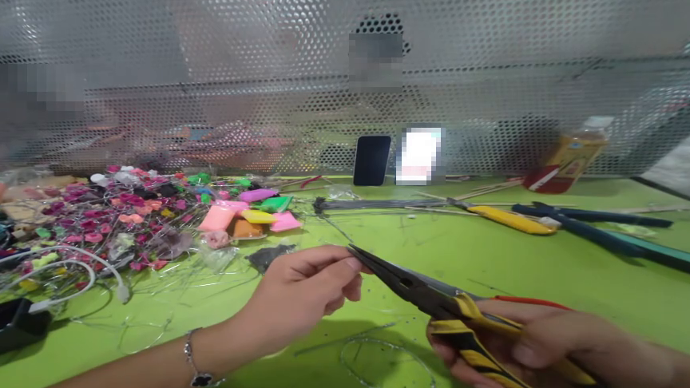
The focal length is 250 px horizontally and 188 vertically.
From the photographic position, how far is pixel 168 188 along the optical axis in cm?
41.0

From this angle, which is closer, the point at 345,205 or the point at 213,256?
the point at 213,256

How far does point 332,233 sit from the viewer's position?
0.441 m

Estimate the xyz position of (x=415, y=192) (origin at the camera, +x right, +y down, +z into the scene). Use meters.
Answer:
(0.152, -0.002, 0.618)

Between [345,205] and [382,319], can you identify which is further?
[345,205]

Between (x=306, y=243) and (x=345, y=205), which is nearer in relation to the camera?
(x=306, y=243)

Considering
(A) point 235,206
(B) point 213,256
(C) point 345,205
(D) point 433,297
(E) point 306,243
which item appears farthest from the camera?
(C) point 345,205

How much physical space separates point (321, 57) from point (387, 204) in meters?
0.839

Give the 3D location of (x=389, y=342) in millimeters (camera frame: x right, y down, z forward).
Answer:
(47, 207, 256)

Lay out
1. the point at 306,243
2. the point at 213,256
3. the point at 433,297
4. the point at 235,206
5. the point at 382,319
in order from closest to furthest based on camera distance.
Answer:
the point at 433,297, the point at 382,319, the point at 213,256, the point at 306,243, the point at 235,206

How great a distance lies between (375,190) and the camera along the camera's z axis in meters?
0.615

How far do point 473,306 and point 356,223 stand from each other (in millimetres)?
296

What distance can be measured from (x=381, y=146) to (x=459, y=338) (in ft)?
1.633

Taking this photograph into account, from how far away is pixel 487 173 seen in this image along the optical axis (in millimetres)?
736

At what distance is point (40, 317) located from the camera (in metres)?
0.223

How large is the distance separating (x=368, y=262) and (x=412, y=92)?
109.8 cm

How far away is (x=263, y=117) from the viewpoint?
1020 millimetres

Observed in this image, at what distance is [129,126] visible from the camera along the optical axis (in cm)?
76.6

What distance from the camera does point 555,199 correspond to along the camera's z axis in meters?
0.625

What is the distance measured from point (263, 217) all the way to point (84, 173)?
615 mm

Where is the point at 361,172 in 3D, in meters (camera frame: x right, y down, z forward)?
(0.033, -0.065, 0.618)

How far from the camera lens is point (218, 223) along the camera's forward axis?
0.407 metres

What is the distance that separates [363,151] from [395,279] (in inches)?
17.83
